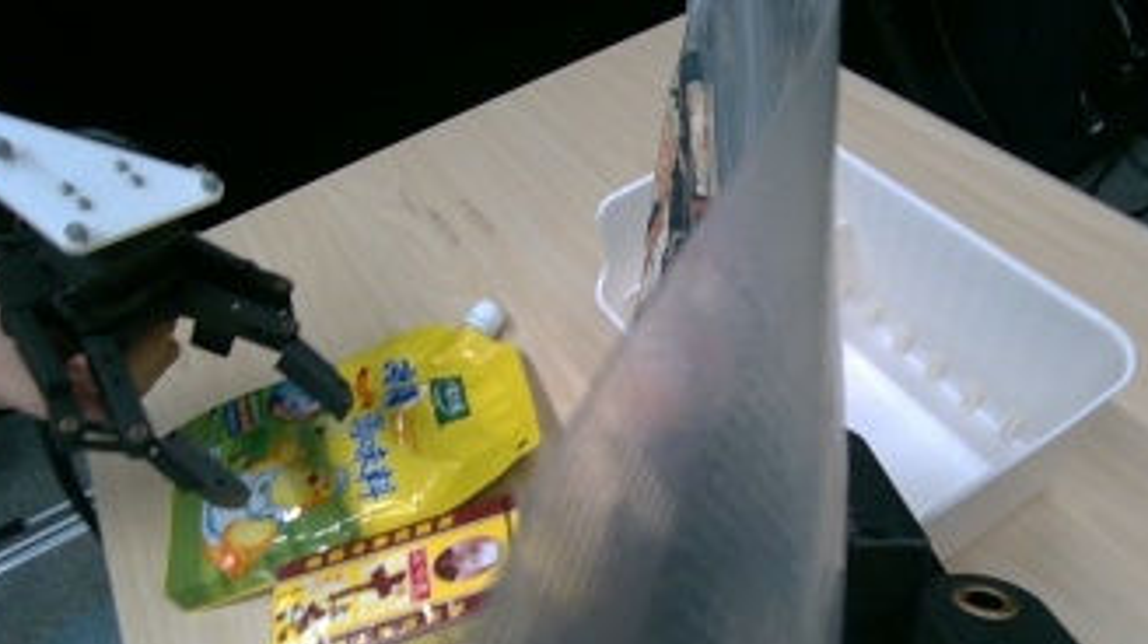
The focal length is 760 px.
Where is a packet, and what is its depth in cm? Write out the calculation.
Location: (351, 477)
Opposite edges: (173, 526), (528, 376)
Apparent span = sqrt((528 - 173)^2 + (526 - 376)^2) = 385 px
Physical span: about 19.9 cm
Distance from the camera = focal length * physical span / apparent span = 760 * 19.9 / 385 = 39.3 cm
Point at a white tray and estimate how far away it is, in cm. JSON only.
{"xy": [988, 358], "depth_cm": 36.4}
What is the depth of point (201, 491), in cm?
31.5
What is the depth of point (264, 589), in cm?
38.2
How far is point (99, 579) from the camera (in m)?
1.176
